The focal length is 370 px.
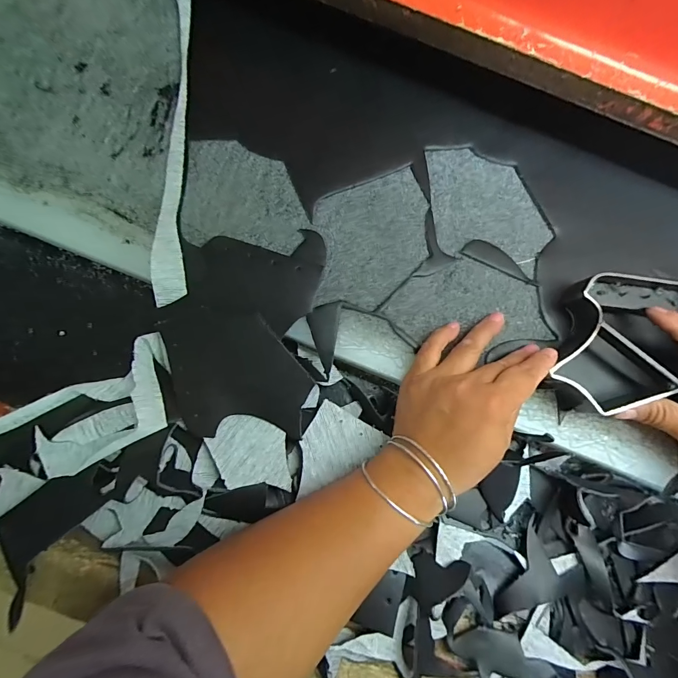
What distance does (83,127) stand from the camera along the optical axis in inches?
12.67

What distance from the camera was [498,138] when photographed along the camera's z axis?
34.2cm

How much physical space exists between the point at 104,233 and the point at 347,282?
8.19 inches

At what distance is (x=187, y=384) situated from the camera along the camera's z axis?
305mm

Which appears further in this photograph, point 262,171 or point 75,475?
point 262,171

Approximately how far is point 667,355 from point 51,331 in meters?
0.54

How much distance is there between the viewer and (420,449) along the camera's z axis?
10.47 inches

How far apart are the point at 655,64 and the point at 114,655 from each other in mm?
502

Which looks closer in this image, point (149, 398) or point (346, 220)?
point (149, 398)

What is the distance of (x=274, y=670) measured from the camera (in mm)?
203

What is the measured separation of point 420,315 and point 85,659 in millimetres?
292

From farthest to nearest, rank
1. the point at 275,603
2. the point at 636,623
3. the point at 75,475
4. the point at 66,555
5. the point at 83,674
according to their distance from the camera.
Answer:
the point at 636,623
the point at 75,475
the point at 66,555
the point at 275,603
the point at 83,674

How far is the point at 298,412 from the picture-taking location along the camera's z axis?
30.8 centimetres

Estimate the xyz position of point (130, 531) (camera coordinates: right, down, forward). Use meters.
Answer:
(-0.157, 0.145, 0.276)

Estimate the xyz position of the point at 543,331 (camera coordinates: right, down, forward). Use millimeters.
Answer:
(180, -7, 323)

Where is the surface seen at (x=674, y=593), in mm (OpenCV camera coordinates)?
(289, 219, 317)

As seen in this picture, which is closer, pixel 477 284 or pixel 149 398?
pixel 149 398

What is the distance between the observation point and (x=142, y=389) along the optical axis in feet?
0.96

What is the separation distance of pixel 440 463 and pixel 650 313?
0.22 m

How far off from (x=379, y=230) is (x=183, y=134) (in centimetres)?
19.2

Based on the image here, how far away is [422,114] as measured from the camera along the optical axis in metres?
0.34

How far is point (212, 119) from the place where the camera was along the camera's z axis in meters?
0.33

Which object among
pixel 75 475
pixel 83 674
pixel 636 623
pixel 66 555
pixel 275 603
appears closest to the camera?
pixel 83 674
